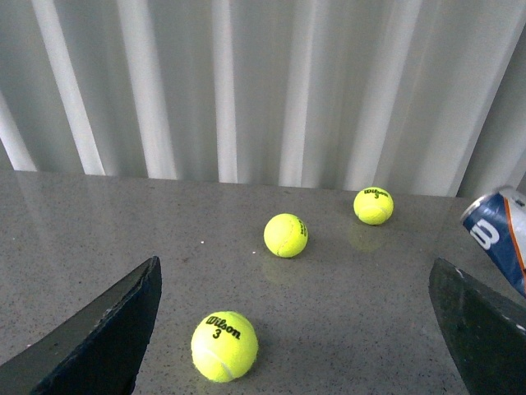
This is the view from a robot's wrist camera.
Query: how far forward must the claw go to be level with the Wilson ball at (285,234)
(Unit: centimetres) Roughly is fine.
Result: 31 centimetres
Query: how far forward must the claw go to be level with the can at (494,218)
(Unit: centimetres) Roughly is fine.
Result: 23 centimetres
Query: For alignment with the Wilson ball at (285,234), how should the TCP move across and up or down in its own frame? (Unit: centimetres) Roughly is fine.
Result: right 3 centimetres / down 21 centimetres
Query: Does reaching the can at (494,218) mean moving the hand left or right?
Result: right
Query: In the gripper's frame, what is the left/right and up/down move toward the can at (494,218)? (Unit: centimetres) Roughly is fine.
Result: right 26 centimetres / down 13 centimetres
